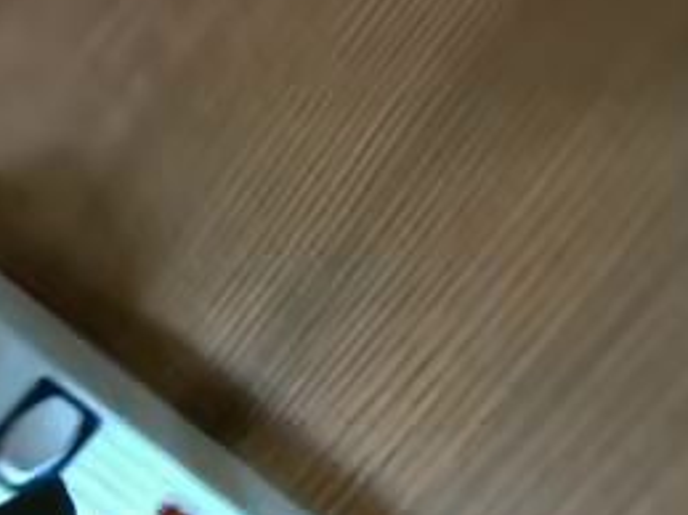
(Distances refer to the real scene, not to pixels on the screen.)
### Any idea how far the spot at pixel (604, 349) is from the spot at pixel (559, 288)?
17 mm

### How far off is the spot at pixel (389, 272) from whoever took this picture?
187 mm

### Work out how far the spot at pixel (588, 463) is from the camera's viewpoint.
185 mm

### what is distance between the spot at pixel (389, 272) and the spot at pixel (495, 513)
59 mm

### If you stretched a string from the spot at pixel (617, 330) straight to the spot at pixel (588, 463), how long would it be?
30 mm

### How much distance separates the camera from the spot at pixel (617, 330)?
180 mm

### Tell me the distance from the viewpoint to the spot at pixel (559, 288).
181 mm

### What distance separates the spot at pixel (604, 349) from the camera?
181 mm

